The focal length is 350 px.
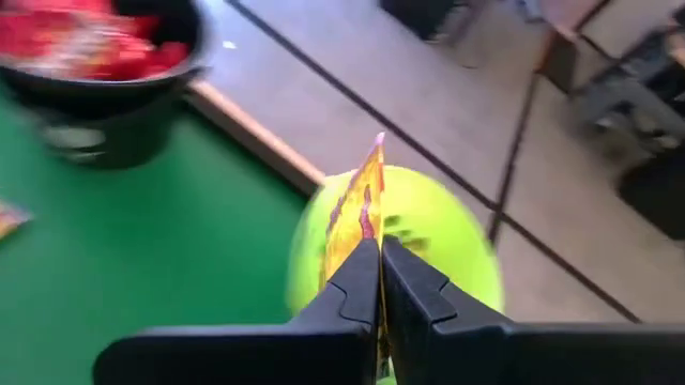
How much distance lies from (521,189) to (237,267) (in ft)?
7.200

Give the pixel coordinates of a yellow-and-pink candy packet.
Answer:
(364, 209)

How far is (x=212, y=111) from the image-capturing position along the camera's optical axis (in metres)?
0.345

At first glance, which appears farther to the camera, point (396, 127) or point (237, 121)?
point (396, 127)

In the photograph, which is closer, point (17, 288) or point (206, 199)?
point (17, 288)

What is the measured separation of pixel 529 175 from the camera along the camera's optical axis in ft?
7.434

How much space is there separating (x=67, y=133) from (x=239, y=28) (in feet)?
5.780

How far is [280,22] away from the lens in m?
1.932

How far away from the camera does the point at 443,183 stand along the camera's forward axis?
1.842 m

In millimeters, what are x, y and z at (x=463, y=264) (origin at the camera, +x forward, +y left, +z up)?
(271, -90, -56)

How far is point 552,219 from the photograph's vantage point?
2127 mm

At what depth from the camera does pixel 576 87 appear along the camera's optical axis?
3427 millimetres

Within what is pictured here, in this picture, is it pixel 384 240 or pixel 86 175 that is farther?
pixel 86 175

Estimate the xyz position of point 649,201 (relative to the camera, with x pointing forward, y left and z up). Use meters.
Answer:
(2.633, -2.309, -0.068)

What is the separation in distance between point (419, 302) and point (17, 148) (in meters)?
0.341

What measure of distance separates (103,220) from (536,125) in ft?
9.781

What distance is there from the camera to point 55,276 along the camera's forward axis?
0.777 ft

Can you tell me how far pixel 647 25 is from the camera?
3.686m
